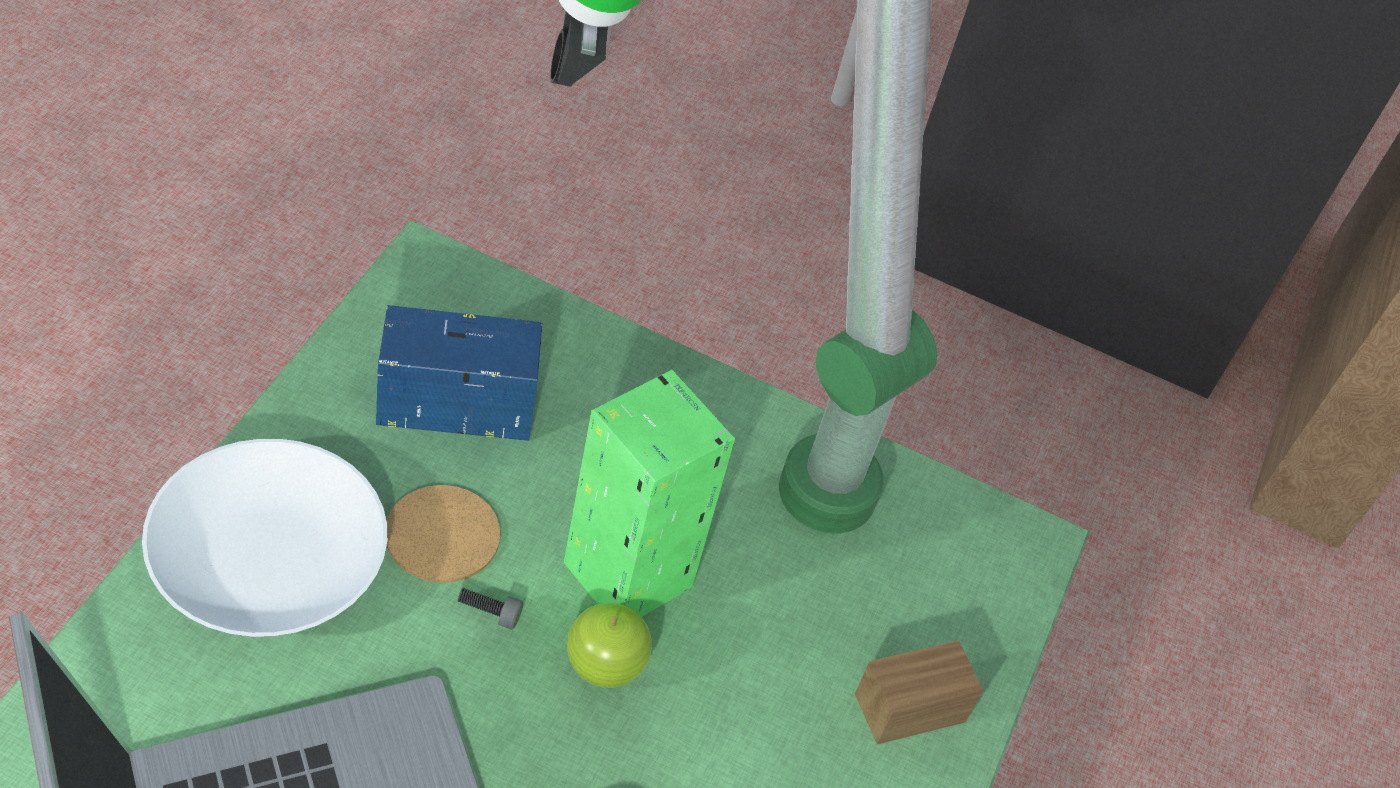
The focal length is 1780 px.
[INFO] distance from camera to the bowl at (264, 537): 1.34 metres
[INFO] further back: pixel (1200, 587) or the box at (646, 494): Pixel (1200, 587)
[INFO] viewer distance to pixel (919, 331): 1.31 metres
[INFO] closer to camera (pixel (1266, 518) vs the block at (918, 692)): The block at (918, 692)
